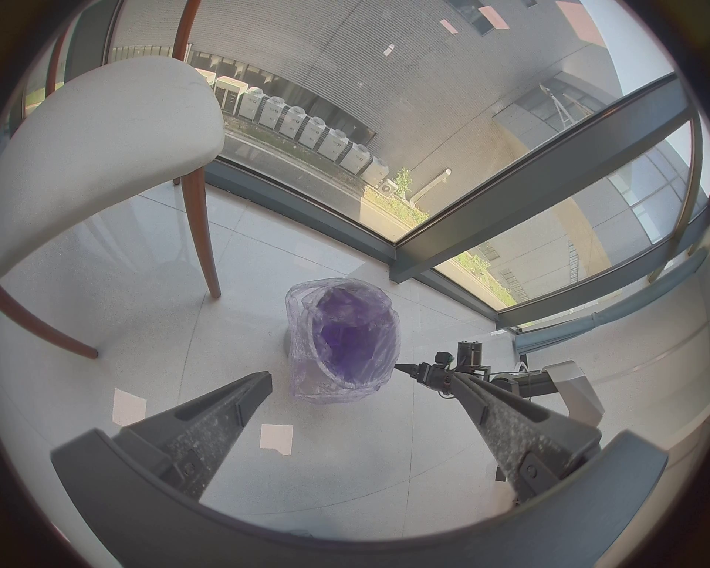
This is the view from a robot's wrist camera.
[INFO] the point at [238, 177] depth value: 522 mm
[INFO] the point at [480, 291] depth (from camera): 1242 mm
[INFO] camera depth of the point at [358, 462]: 481 mm
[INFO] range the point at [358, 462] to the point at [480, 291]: 1288 mm
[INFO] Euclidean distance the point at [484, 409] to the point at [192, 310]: 562 mm
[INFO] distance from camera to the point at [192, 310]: 388 mm
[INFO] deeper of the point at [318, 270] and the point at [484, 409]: the point at [318, 270]
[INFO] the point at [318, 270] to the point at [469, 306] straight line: 1166 mm
